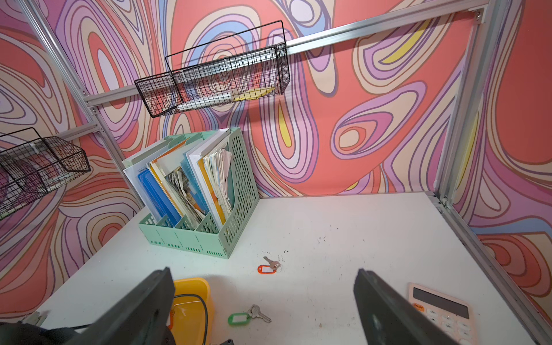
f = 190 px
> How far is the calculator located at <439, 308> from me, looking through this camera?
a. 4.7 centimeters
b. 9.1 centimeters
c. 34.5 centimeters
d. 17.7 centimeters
c
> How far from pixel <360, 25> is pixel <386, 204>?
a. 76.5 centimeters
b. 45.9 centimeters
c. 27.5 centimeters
b
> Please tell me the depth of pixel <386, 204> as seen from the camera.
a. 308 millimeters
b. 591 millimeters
b
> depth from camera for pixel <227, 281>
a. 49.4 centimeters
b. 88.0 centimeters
a
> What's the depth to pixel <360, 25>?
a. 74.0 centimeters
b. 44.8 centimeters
b
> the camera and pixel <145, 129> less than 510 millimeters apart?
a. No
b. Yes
a
